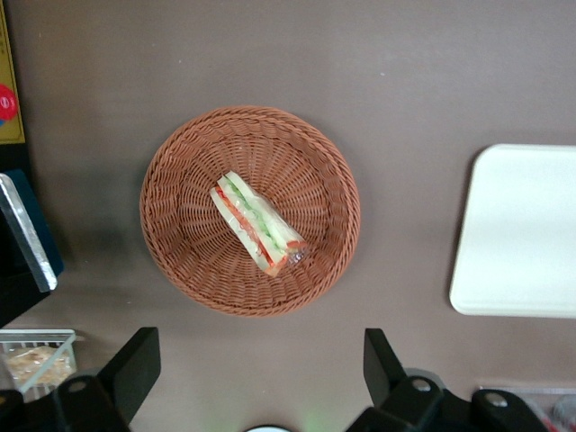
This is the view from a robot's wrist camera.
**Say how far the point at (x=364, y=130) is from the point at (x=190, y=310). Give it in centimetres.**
38.9cm

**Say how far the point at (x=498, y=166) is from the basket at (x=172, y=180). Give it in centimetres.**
45.4cm

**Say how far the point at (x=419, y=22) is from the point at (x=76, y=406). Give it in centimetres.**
50.8cm

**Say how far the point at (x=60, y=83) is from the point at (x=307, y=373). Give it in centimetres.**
58.1cm

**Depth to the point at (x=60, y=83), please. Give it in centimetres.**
46.6cm

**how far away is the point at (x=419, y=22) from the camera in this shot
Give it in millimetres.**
439mm

